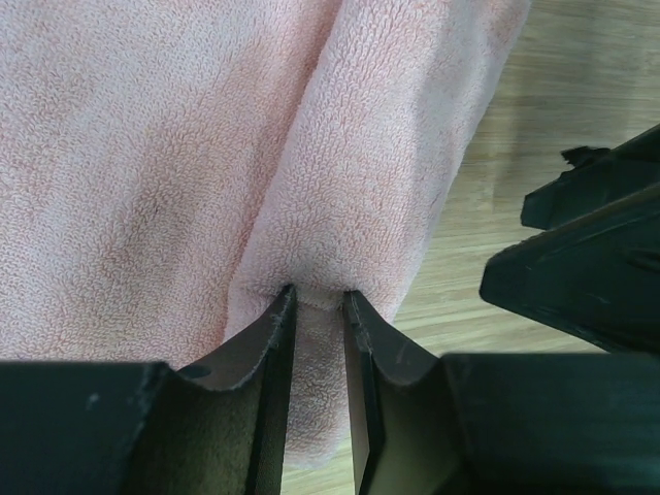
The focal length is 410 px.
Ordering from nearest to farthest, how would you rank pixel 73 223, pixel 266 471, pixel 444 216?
1. pixel 266 471
2. pixel 73 223
3. pixel 444 216

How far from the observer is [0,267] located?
136 millimetres

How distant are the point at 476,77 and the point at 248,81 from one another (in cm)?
8.5

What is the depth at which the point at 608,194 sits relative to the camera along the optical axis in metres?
0.16

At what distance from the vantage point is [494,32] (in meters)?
0.15

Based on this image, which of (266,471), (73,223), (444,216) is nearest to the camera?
(266,471)

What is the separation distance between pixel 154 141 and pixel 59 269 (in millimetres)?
56

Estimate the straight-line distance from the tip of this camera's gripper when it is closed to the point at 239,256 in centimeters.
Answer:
3.8

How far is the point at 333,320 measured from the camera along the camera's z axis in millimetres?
157

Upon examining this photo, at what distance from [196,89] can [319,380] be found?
4.57 inches

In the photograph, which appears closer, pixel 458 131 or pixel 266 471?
pixel 266 471

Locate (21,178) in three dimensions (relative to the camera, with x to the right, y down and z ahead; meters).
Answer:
(-0.101, -0.023, 0.131)

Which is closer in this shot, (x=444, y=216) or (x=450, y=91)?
(x=450, y=91)

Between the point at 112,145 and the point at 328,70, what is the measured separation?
3.05 inches

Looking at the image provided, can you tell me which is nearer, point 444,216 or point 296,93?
point 296,93

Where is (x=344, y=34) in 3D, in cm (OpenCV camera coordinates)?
(0.5, -7.2, 13.4)

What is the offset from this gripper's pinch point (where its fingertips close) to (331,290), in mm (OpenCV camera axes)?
(4, -3, 4)

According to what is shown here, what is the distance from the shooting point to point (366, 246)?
0.494 feet

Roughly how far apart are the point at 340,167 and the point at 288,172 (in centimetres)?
1.9

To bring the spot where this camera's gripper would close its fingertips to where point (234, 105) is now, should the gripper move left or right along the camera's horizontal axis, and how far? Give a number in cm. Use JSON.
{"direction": "left", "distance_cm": 3.1}

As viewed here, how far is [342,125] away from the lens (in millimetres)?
139

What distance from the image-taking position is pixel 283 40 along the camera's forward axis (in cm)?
14.5

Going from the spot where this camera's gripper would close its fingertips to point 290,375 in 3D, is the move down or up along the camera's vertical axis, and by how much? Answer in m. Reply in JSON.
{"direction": "down", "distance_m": 0.020}

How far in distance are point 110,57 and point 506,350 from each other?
0.733ft

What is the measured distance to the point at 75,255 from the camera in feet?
0.46

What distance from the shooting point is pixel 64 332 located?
5.78 inches

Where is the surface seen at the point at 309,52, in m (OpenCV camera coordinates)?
(-0.008, -0.073, 0.148)
